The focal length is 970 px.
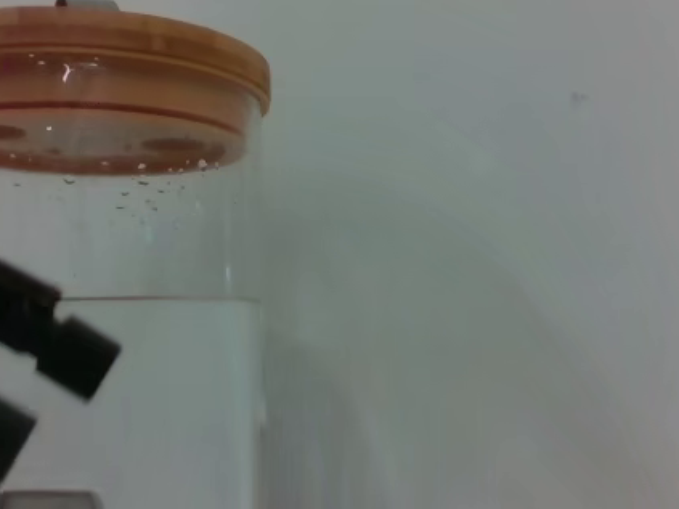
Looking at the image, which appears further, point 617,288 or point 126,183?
point 617,288

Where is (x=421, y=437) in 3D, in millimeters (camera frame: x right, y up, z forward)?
(39, -86, 456)

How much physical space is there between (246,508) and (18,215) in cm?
13.4

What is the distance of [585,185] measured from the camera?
0.421 meters

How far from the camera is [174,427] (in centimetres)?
34.3

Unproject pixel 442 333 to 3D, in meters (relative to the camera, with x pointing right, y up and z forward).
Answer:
(0.048, -0.037, 0.452)

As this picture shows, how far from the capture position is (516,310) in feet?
1.424

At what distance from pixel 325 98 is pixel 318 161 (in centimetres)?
3.1

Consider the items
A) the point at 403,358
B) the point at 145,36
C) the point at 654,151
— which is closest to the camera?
the point at 145,36

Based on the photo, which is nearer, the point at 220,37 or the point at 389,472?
the point at 220,37

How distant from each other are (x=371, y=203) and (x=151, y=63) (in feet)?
0.529

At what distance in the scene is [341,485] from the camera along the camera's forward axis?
479 mm

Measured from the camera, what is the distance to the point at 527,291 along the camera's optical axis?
1.416 ft

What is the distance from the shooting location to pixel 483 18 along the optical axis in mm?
450

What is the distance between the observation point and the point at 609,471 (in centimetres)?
41.1

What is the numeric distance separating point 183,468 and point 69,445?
41 mm

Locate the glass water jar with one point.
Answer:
[89,313]

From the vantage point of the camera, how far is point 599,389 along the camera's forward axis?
1.358 ft
